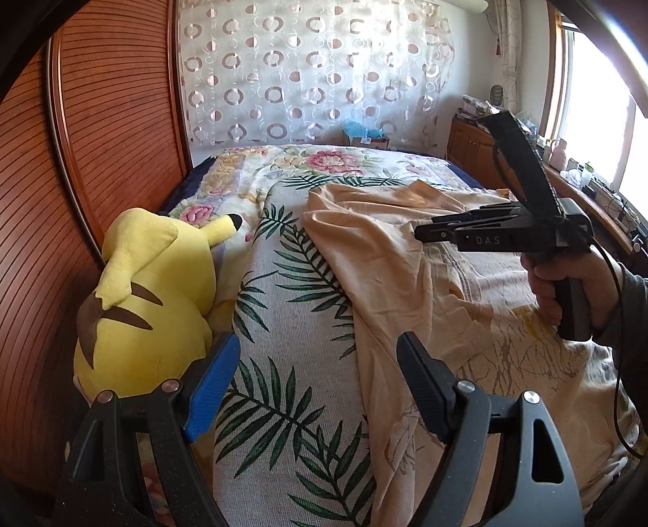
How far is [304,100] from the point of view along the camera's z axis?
158.2cm

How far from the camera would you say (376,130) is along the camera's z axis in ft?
5.708

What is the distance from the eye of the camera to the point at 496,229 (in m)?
0.154

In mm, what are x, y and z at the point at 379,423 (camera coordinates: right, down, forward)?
(35, 85, 119)

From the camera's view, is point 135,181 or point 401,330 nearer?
point 401,330

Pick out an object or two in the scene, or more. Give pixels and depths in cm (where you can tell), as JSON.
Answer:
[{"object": "floral quilt", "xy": [307, 161], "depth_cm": 109.5}, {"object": "wooden slatted headboard", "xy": [101, 142]}, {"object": "palm-leaf cover", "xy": [289, 322], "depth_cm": 17.5}, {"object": "peach T-shirt", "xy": [389, 251], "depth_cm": 22.0}, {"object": "yellow plush toy", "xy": [149, 300], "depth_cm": 30.1}, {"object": "wooden cabinet", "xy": [473, 150], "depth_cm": 154.6}]

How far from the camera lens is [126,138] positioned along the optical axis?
0.526m

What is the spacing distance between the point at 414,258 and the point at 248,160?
1067 mm

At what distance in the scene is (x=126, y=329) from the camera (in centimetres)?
24.3

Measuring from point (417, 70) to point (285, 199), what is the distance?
2.022 m

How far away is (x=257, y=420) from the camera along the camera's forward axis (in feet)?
0.402

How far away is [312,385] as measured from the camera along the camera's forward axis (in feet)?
0.464

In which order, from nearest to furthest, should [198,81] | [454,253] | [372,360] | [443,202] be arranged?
[372,360], [454,253], [443,202], [198,81]

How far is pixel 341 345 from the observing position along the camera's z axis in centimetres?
16.3

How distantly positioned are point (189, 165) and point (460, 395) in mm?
1293

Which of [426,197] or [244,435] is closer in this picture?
[244,435]

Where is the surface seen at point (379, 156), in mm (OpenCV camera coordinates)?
(334, -621, 1222)

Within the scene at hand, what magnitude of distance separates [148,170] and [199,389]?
931 millimetres
